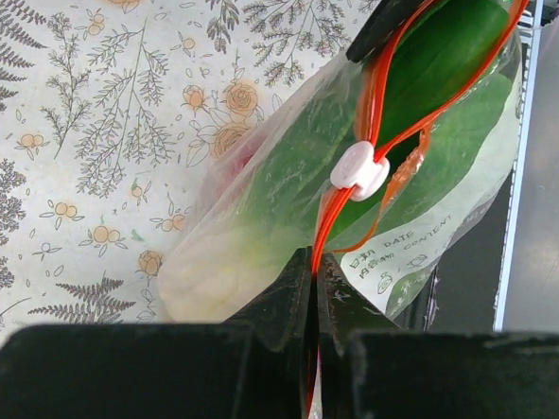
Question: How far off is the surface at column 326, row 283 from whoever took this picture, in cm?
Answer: 10.7cm.

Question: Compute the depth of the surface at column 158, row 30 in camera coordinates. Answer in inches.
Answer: The depth is 13.8in.

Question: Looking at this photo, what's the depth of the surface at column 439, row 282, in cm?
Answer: The depth is 33.3cm.

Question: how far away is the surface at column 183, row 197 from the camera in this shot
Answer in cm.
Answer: 33.8cm or so.

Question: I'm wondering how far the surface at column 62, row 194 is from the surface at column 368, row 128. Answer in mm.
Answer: About 290mm apart.

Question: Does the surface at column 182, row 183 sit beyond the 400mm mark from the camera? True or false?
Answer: false

